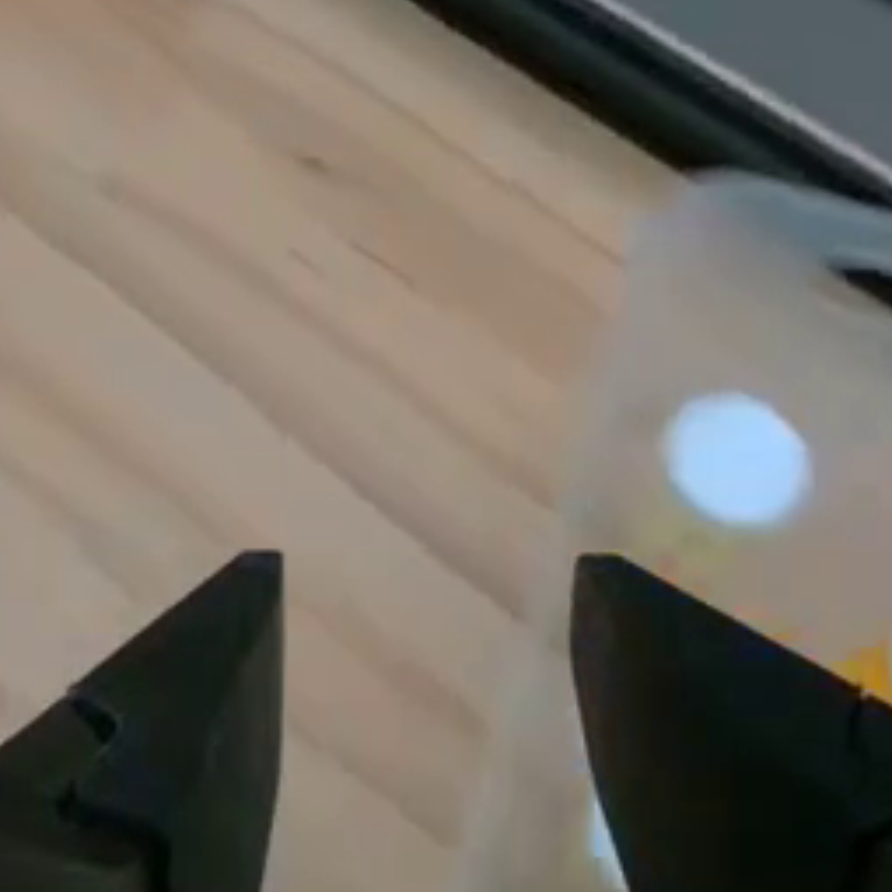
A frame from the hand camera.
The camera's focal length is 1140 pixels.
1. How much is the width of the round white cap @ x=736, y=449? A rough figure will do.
My estimate is 3 centimetres.
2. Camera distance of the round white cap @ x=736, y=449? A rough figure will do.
Approximately 22 centimetres.
